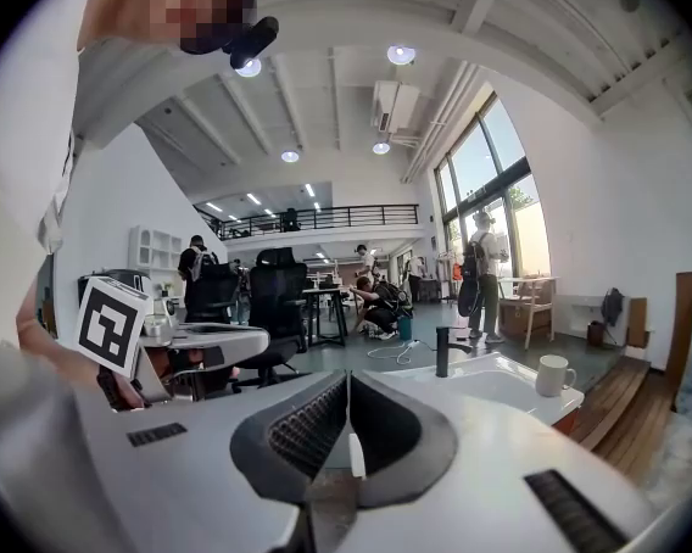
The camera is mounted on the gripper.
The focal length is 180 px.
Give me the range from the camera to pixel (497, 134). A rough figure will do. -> Roughly 253 centimetres from the viewpoint.
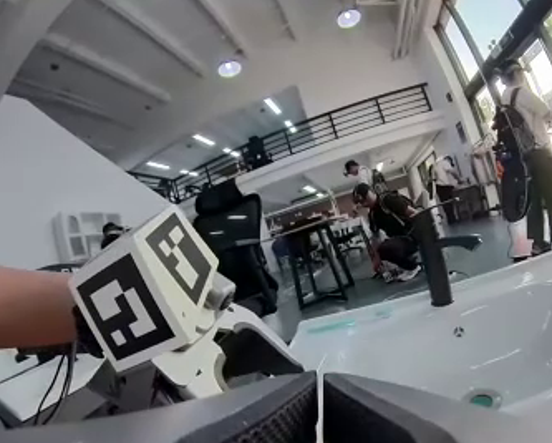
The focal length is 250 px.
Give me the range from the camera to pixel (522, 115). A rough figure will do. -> Roughly 122 centimetres from the viewpoint.
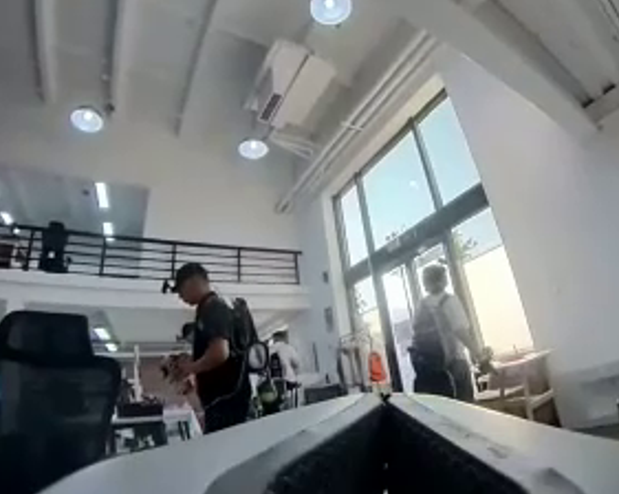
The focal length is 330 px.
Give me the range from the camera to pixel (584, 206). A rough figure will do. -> Roughly 236 centimetres from the viewpoint.
